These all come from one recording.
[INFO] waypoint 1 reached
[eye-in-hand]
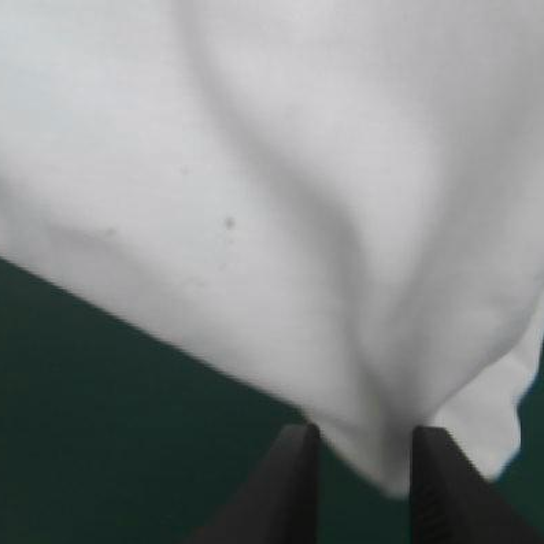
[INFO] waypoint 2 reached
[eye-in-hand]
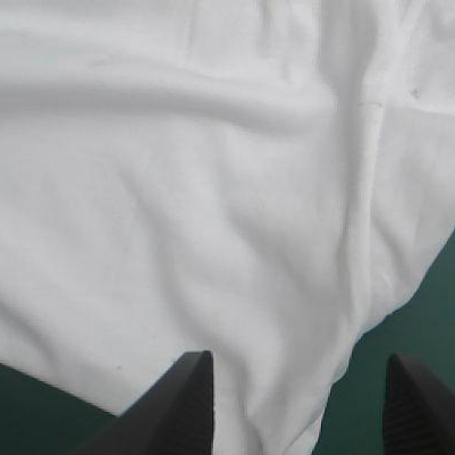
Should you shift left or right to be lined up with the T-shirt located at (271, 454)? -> left
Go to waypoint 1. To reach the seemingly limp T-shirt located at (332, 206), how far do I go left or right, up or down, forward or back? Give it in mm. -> left 7 / up 38 / forward 51
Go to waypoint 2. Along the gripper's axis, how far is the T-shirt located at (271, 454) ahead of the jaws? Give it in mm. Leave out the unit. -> 110
